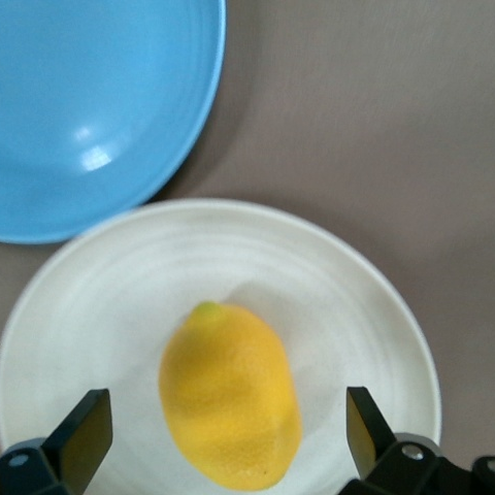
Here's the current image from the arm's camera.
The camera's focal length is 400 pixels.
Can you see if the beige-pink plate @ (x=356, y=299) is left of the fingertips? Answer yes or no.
No

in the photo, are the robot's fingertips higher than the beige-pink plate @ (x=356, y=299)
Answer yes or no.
No.

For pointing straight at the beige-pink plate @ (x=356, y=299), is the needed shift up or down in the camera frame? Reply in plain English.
Move the hand up.

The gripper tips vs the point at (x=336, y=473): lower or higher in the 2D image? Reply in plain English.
In the 2D image, the gripper tips appear higher than the point at (x=336, y=473).

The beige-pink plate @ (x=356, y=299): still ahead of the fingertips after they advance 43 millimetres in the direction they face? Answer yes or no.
No

